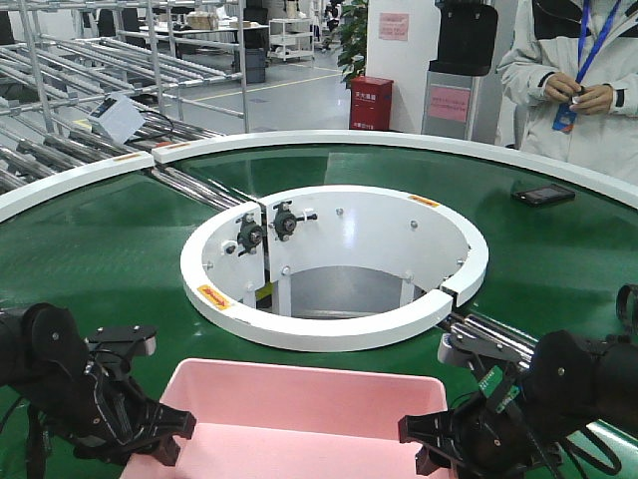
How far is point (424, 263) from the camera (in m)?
1.237
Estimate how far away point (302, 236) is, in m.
1.311
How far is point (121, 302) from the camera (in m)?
0.904
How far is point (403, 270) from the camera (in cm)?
129.6
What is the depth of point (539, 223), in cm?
121.1
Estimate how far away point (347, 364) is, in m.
0.747
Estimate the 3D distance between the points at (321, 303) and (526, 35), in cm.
133.4
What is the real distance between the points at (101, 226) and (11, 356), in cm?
91.9
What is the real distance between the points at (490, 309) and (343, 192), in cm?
52.9
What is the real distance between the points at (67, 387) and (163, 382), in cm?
33.8
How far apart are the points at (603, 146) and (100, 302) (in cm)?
139.2
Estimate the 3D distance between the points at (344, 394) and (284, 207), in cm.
69.6
